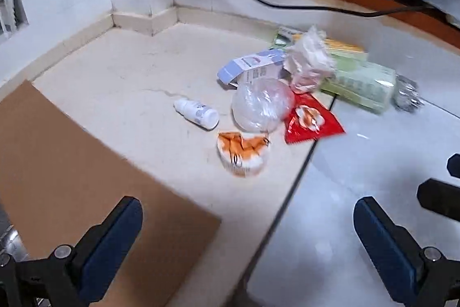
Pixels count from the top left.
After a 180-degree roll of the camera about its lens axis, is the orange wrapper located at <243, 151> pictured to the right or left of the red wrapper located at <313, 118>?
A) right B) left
A
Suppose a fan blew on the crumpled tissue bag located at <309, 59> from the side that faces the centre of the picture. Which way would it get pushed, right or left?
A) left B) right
B
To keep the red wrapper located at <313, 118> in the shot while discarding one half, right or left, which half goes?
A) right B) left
B
